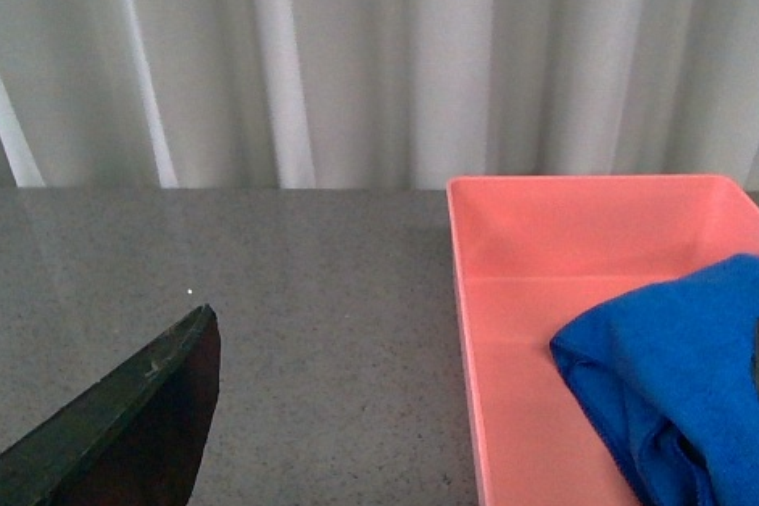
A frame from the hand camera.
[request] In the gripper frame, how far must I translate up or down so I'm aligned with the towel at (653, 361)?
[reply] 22.4 centimetres down
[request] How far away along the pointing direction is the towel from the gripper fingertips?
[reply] 21.2 centimetres
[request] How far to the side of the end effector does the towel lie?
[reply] 13.4 centimetres right
